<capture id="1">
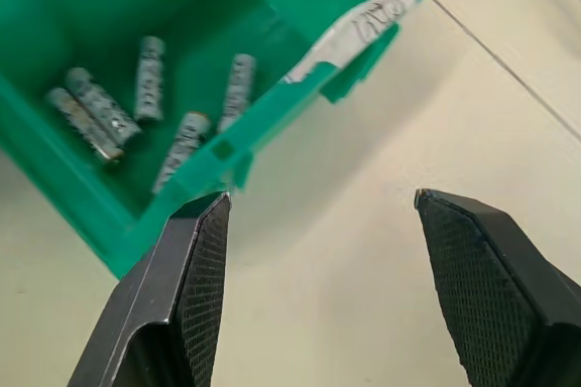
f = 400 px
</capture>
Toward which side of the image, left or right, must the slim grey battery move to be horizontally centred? right
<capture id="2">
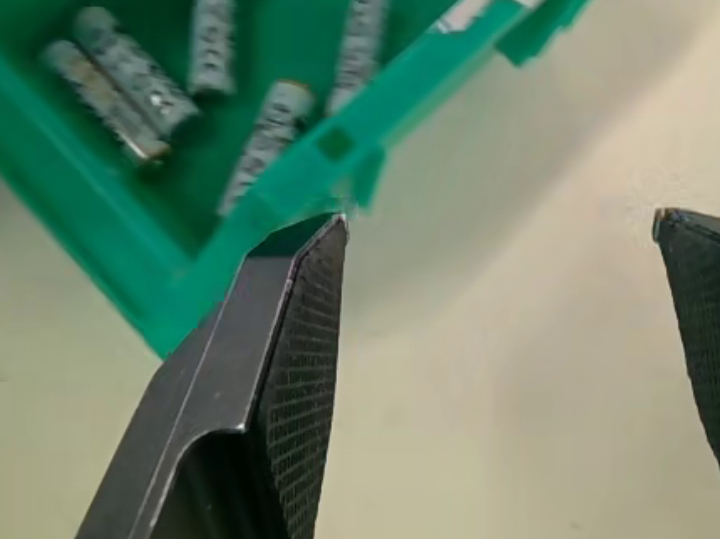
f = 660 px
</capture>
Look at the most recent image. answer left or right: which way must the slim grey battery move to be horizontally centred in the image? right
